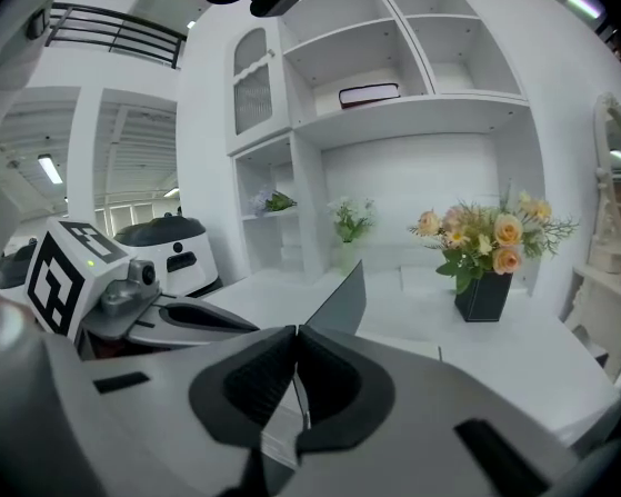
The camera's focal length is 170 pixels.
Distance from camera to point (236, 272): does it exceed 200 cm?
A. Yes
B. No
B
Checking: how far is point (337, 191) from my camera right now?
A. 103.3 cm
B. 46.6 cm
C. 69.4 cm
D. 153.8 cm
C
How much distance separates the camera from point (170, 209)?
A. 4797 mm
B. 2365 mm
A
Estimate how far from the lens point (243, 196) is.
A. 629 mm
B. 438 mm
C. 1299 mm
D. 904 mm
A
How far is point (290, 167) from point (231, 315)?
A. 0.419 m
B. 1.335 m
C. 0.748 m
C
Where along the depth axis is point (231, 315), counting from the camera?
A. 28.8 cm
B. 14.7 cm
B
